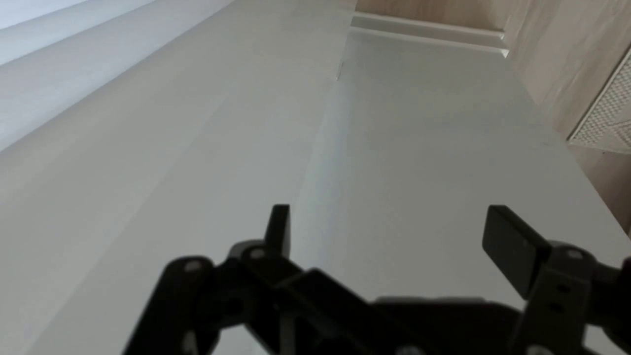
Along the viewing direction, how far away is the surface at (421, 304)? 9.5 centimetres
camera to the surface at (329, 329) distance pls 8.0 centimetres
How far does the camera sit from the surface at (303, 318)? 9.0 centimetres
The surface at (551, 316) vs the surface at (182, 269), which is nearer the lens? the surface at (551, 316)
